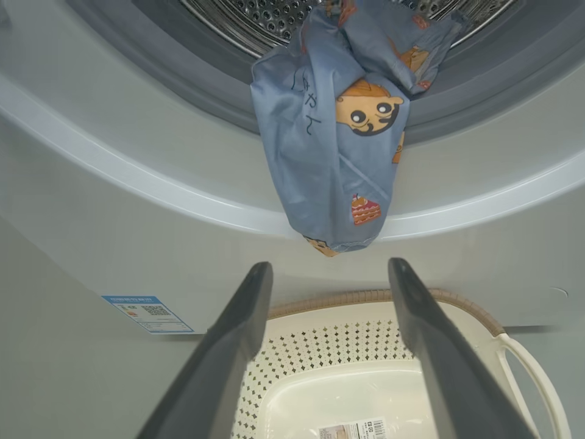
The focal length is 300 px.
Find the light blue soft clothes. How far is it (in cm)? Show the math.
Pixel: (331, 165)
Opposite edges: (252, 76), (403, 138)
Size in the image = sqrt((403 - 252)^2 + (138 - 76)^2) = 163 px
Physical size: about 10.0 cm
Distance = focal length * physical size / size in the image = 300 * 10.0 / 163 = 18.4 cm
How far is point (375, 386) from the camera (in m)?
0.366
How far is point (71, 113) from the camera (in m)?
0.182
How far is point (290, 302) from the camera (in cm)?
32.1
